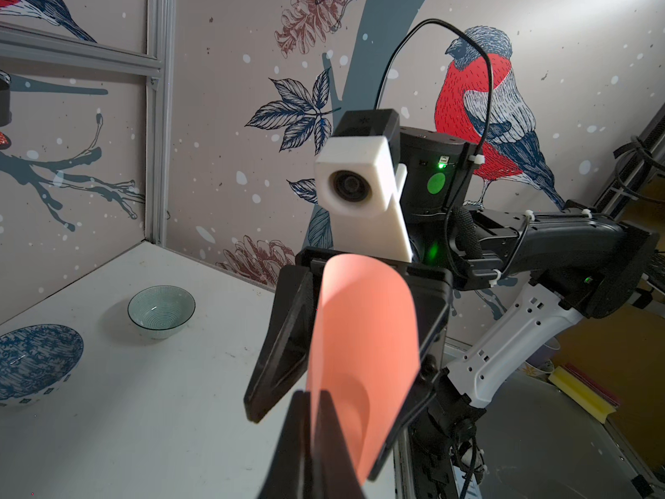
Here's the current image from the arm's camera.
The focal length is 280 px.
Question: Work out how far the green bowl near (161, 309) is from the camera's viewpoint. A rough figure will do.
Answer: 549 millimetres

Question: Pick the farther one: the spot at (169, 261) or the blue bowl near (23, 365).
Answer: the spot at (169, 261)

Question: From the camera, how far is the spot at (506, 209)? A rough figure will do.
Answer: 672 millimetres

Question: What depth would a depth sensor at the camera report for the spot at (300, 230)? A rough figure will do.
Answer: 754 millimetres

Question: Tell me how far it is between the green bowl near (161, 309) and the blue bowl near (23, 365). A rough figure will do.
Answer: 199 millimetres

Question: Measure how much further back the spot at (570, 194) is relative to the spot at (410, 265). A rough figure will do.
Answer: 469 millimetres

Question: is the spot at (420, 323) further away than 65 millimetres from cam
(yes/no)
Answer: yes

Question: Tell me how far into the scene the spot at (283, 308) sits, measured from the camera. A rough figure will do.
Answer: 155 millimetres

